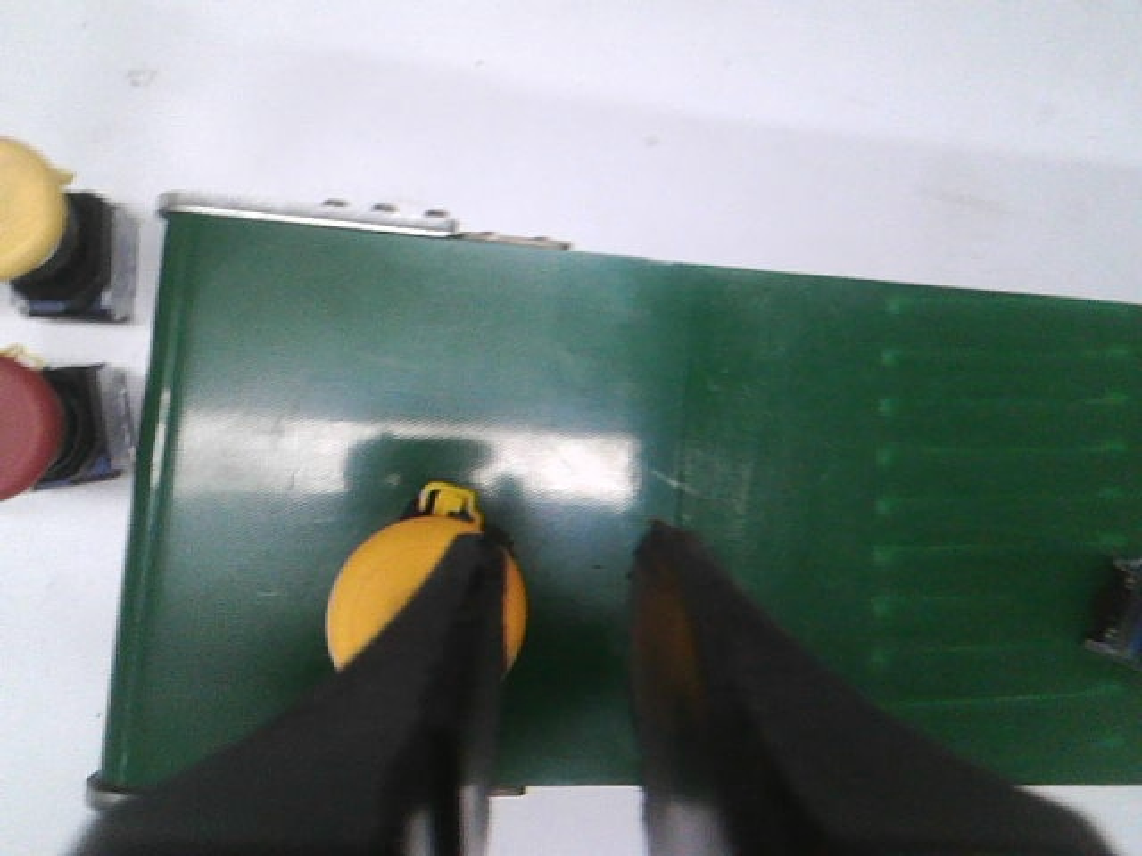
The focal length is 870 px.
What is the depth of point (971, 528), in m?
0.261
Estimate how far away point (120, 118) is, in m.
0.299
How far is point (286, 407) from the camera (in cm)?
23.5
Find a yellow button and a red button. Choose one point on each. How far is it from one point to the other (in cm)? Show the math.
Yellow button: pixel (33, 205), depth ≈ 22.4 cm
Red button: pixel (29, 405), depth ≈ 22.0 cm
Difference across the image ≈ 5.1 cm
Depth difference = 22.4 − 22.0 = 0.4 cm
Total distance = √(difference across the image² + depth difference²) = √(5.1² + 0.4²) = 5.1 cm
